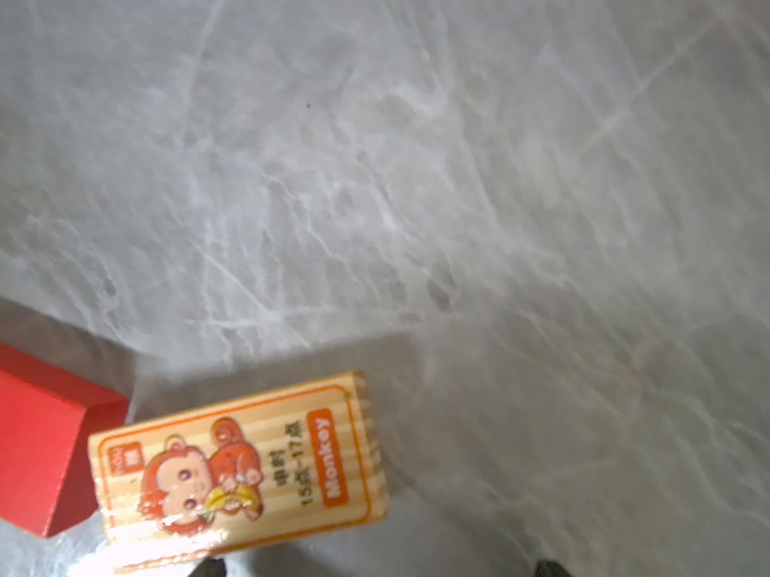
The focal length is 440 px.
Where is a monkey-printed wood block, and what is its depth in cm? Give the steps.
Position in the image: (260, 469)
Edge pixels: (99, 503), (376, 444)
Size in the image = √((376 - 99)² + (503 - 444)²) = 283 px
Physical size ≈ 6.1 cm
Distance = focal length · physical size / size in the image = 440 · 6.1 / 283 = 9.5 cm
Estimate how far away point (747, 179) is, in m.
0.096
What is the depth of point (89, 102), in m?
0.112
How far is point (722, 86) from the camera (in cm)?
9.6
